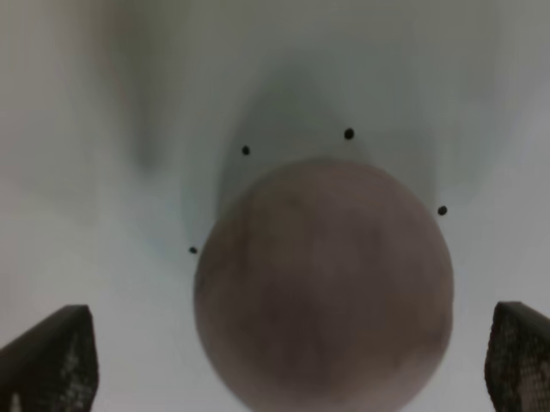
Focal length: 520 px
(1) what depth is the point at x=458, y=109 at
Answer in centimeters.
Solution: 14.6 cm
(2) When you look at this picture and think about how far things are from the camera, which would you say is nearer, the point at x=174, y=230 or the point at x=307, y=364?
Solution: the point at x=307, y=364
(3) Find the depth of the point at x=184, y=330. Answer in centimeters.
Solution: 16.2 cm
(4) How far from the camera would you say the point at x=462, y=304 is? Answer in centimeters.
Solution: 15.7 cm
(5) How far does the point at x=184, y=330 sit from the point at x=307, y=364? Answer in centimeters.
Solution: 7.0 cm
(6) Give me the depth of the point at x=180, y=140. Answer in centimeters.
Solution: 15.1 cm
